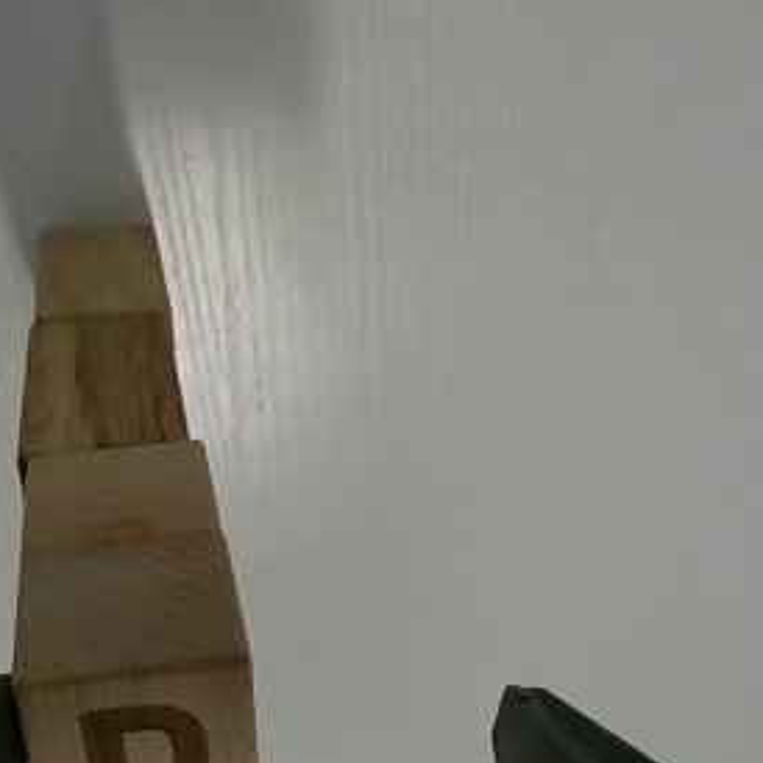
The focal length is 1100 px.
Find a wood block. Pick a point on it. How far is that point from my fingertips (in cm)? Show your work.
Where the fingertips would meet: at (253, 702), depth ≈ 14.9 cm
Wood block: at (101, 374), depth ≈ 20.9 cm
Ahead = object depth - fingertip depth = 20.9 - 14.9 = 6.0 cm
Right of the fingertips ≈ -3.0 cm
Down from the fingertips ≈ -5.4 cm
Straight-line distance = sqrt(ahead^2 + right^2 + down^2) = sqrt(6.0^2 + (-3.0)^2 + (-5.4)^2) = 8.6 cm
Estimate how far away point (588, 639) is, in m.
0.388
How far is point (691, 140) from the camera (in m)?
0.291
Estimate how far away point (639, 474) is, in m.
0.351
